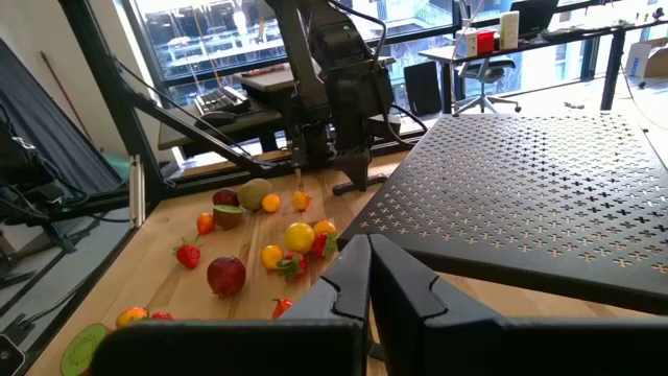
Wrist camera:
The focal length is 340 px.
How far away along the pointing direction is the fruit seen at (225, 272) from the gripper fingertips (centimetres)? 24.9
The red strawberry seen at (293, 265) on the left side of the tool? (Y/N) Y
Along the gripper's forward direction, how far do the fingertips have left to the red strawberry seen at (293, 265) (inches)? 10.4
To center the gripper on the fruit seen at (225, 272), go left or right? left
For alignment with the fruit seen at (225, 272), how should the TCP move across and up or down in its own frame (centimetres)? left 15.1, down 18.0
